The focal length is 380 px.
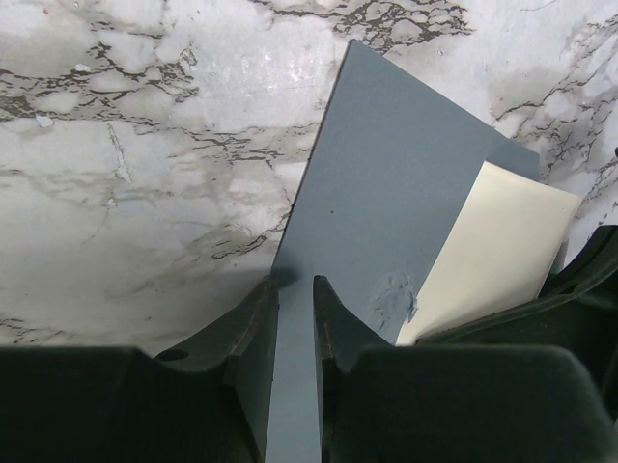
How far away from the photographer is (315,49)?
0.132 meters

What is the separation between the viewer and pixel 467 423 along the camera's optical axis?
30 mm

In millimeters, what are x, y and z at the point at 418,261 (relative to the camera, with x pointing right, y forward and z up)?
(53, 189, -13)

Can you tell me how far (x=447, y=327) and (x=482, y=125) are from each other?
0.110 meters

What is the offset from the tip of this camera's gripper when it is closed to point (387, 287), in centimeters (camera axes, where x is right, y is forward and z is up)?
(4.3, 3.5, -0.6)

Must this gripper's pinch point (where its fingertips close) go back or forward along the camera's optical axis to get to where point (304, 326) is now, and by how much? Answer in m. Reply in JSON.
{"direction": "forward", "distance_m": 0.019}

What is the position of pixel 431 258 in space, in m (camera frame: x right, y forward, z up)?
(0.061, 0.193, -0.011)

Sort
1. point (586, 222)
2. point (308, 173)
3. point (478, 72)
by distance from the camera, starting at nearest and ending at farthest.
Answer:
point (308, 173), point (478, 72), point (586, 222)

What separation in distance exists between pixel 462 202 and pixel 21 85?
0.592 feet

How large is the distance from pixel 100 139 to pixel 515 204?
0.663ft

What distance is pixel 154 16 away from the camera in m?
0.107

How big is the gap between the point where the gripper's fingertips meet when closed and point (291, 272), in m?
0.008

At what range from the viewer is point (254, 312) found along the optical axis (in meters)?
0.103

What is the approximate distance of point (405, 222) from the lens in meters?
0.177

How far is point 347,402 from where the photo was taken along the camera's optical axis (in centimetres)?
4.1

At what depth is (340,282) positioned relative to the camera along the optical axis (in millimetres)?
170

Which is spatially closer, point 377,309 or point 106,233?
point 106,233

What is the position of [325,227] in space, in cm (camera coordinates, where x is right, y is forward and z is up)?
(0.6, 15.7, 0.4)

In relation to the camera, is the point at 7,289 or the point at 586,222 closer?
the point at 7,289

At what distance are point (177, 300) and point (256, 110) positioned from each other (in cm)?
7.3

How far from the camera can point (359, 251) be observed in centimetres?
16.9

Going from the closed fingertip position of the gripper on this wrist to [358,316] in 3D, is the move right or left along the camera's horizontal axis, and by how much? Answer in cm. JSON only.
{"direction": "right", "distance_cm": 2.9}

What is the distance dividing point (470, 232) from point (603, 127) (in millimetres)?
129

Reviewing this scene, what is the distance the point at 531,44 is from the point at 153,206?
7.55 inches

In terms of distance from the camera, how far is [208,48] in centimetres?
11.6

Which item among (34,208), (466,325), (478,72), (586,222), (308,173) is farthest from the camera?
(586,222)

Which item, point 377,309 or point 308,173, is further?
point 377,309
